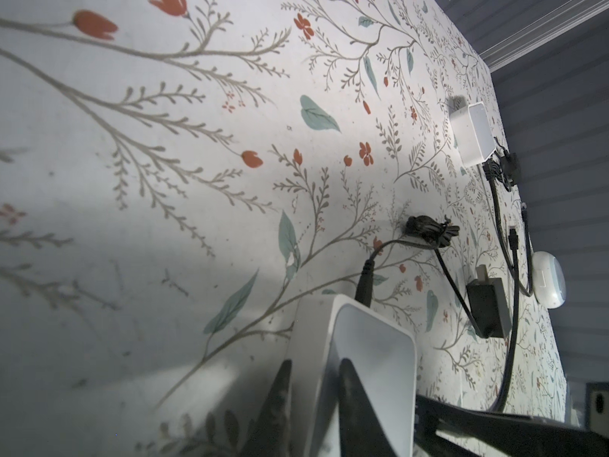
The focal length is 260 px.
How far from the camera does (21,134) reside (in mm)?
70

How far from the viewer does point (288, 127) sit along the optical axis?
13.2 centimetres

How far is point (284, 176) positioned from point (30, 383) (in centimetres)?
10.1

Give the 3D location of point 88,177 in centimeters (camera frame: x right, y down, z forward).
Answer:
(-6.2, -1.4, 7.7)

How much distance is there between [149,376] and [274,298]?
0.157 feet

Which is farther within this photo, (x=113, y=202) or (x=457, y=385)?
(x=457, y=385)

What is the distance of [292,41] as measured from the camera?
0.15m

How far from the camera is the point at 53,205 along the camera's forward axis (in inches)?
2.81

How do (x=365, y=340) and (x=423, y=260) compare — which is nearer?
(x=365, y=340)

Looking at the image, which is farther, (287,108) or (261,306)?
(287,108)

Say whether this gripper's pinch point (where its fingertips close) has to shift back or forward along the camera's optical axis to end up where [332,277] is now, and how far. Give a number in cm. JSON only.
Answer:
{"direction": "forward", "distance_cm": 4.1}

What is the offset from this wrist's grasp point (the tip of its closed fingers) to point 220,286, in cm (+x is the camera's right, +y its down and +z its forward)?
(-3.4, -3.1, 0.2)

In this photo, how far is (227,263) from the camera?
0.10 meters

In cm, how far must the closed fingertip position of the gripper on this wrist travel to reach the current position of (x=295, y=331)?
2.0

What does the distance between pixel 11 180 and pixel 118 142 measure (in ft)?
0.09

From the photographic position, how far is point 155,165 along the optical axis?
0.09 meters

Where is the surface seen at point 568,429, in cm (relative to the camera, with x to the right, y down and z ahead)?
(11.6, 8.2, 10.7)

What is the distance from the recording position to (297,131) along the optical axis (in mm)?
136

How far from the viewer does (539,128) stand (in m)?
0.57

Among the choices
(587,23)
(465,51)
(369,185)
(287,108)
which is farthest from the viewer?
(587,23)

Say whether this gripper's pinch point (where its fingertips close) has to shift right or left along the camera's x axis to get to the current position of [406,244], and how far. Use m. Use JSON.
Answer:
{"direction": "right", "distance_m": 0.075}

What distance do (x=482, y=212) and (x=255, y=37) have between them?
355 millimetres

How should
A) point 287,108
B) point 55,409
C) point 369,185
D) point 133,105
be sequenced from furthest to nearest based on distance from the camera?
point 369,185
point 287,108
point 133,105
point 55,409

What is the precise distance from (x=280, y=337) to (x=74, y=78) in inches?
4.20

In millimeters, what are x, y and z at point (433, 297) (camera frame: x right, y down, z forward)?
(107, 53, 207)

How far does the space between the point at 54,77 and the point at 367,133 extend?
159mm

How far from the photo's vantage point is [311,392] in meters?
0.09
